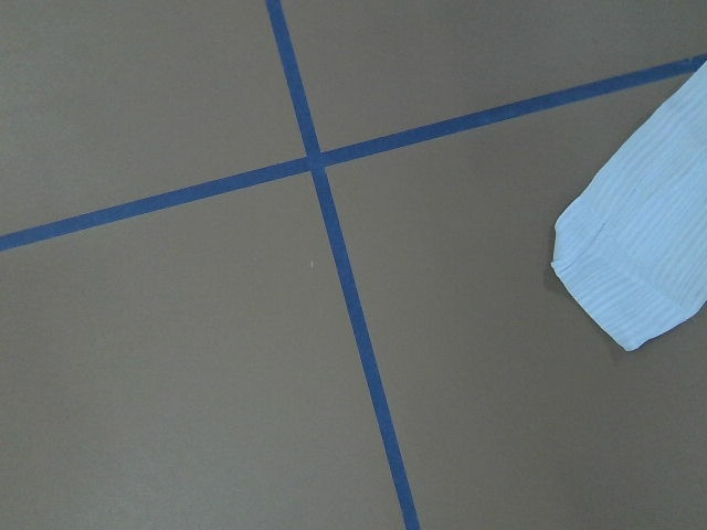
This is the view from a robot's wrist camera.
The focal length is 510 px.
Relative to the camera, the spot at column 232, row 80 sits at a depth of 0.352 metres.
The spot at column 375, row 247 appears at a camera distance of 0.358 metres.
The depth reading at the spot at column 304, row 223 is 0.357 metres.
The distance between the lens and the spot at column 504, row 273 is 0.359 metres.
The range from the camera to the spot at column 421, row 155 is 0.356 metres.
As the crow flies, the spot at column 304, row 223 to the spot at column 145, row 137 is 0.124 metres.
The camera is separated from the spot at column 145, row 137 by 0.353 metres.
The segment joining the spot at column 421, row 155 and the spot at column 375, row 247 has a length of 0.072 metres.
